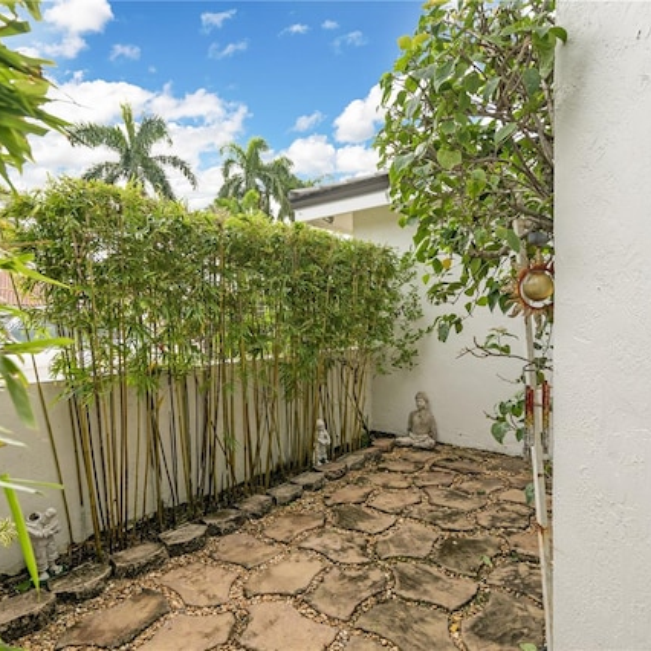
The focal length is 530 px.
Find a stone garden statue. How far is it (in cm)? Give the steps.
Pixel: (45, 541)
Endpoints: (43, 512), (46, 579)
Span in pixels = sqrt((46 - 43)**2 + (579 - 512)**2) = 67 px
True span ~ 33.6 cm
Distance from the camera = focal length * true span / span in pixels = 530 * 33.6 / 67 = 265.8 cm
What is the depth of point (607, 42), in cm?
153.3
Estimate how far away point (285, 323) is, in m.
3.932
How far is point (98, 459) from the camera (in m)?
2.986
